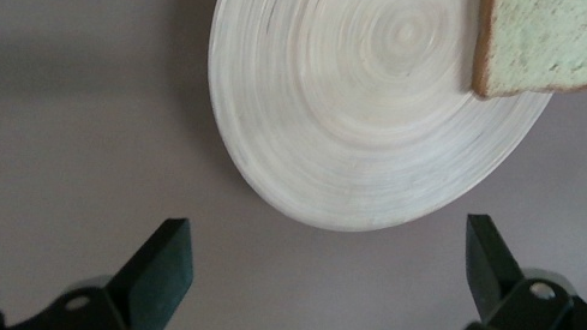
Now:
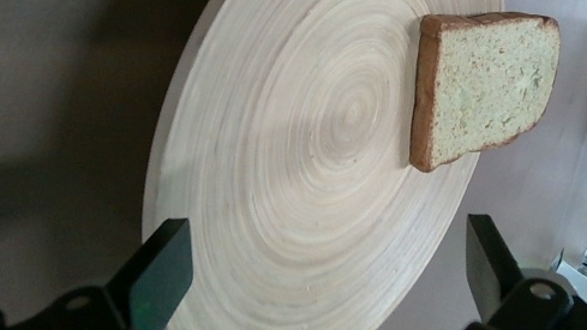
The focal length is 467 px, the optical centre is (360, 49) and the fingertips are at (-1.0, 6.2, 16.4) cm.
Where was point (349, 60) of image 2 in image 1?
out of view
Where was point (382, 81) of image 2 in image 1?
[439, 9]
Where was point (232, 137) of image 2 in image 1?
[283, 25]
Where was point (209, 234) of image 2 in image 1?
[262, 90]
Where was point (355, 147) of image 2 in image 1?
[409, 62]
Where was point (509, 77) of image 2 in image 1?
[580, 24]
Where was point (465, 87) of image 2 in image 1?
[525, 26]
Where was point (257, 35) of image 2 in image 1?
out of view
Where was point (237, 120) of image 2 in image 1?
[287, 14]
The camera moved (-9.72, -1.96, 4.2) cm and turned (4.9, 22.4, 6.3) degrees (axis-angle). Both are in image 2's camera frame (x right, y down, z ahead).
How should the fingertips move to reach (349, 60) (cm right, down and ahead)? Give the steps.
Same point in image 1: out of view, so can't triangulate
Depth by eye ≈ 27.8 cm
Right of the camera = (x - centre x) × depth / focal length = (349 - 360) × 27.8 / 467 = -0.7 cm
Down from the camera = (y - centre y) × depth / focal length = (60 - 49) × 27.8 / 467 = 0.7 cm
From the fingertips = (right, down, depth) - fingertips = (-0.7, 0.7, 27.8) - (-1.0, 6.2, 16.4) = (0.3, -5.5, 11.4) cm
Between the fingers? no
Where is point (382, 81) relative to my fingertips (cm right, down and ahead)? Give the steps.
Same point in image 1: (439, 9)
Lens distortion: small
Corrected for the turn = (439, 9) rotated by (-4.9, -22.4, -6.3) degrees = (251, 51)
Parallax in x = 251 - 382 = -131 px
Pixels from centre = 251 - 360 = -109 px
Depth = (focal length × move right - pixels from centre × move ahead) / parallax = (467 × (-9.72) - (-109) × 4.2) / (-131) = (-4539.24 - (-457.8)) / (-131) = -4081.44 / (-131) = 31.2 cm
Right of the camera = (x - centre x) × depth / focal length = (382 - 360) × 31.2 / 467 = 1.5 cm
Down from the camera = (y - centre y) × depth / focal length = (81 - 49) × 31.2 / 467 = 2.1 cm
From the fingertips = (right, down, depth) - fingertips = (1.5, 2.1, 31.2) - (-1.0, 6.2, 16.4) = (2.5, -4.1, 14.8) cm
Between the fingers? no
